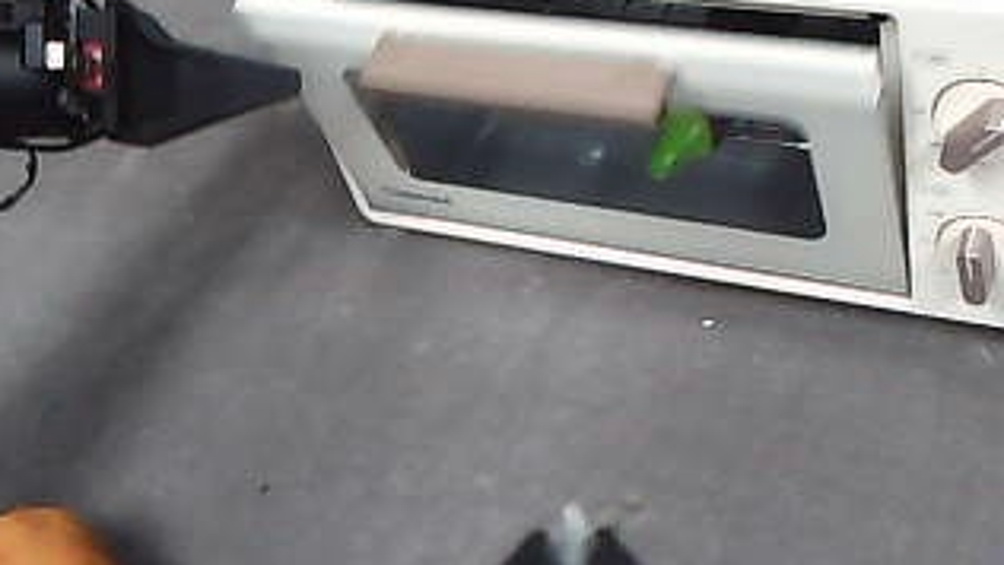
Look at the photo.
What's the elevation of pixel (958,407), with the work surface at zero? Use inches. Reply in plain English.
It's 0.0 in up.
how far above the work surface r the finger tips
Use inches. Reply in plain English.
The drop is 16.8 in.
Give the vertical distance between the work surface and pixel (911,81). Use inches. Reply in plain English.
It's 6.5 in up.
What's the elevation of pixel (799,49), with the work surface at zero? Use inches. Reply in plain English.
Its height is 6.9 in.
